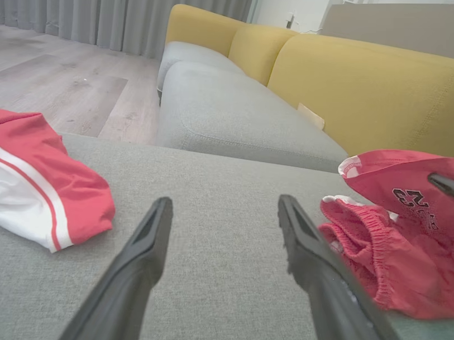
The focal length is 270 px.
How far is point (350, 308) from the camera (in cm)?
6.1
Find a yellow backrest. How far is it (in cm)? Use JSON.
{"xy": [398, 98], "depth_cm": 77.0}
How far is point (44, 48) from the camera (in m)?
2.48
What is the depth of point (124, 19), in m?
3.24
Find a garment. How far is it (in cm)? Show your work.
Location: (415, 251)
Opposite edges: (405, 313), (413, 151)
Span in the image = sqrt((413 - 405)^2 + (313 - 151)^2) = 162 px
True span ≈ 15.6 cm
Depth = focal length * true span / span in the image = 270 * 15.6 / 162 = 26.0 cm
